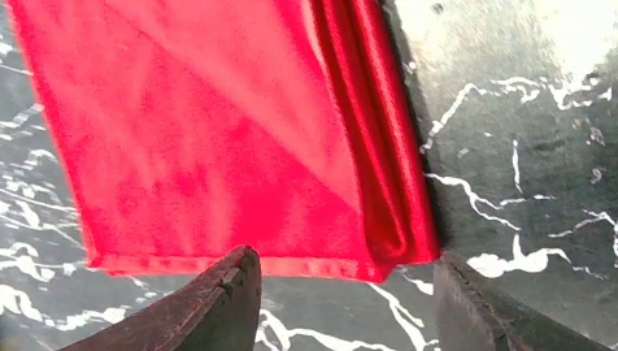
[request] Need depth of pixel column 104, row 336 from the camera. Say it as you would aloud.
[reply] nine centimetres
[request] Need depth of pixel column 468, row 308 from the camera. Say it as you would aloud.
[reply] ten centimetres
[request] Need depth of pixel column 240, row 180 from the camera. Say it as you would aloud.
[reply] twenty-five centimetres
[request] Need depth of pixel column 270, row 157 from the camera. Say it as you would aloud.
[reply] twenty-four centimetres
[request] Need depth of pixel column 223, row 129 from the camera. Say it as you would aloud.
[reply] twenty-five centimetres
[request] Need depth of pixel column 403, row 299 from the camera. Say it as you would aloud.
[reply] twenty-two centimetres
